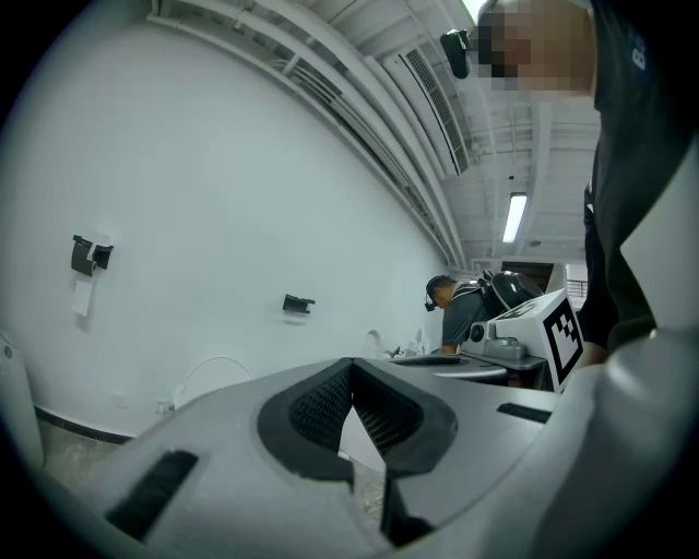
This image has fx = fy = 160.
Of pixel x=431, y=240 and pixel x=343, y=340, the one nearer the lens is pixel x=343, y=340.
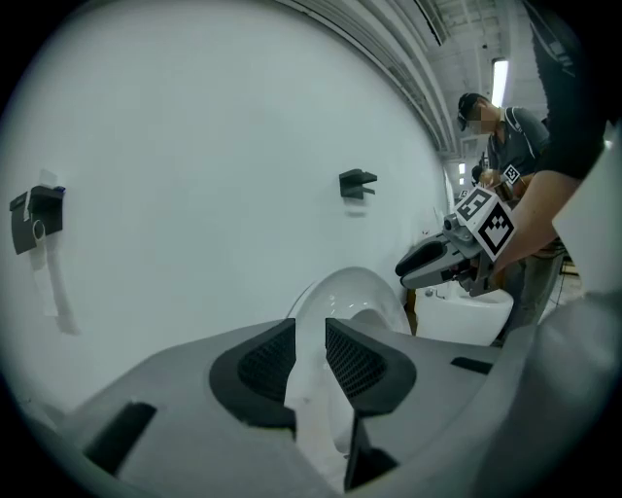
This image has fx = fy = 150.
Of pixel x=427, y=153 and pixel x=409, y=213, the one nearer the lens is pixel x=409, y=213.
